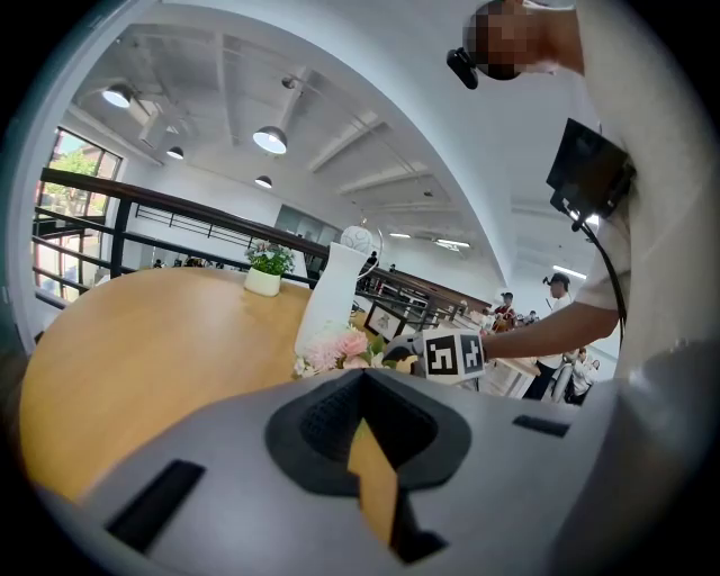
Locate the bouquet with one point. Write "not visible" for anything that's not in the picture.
(336, 351)

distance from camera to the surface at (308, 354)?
It's about 23.4 cm away.

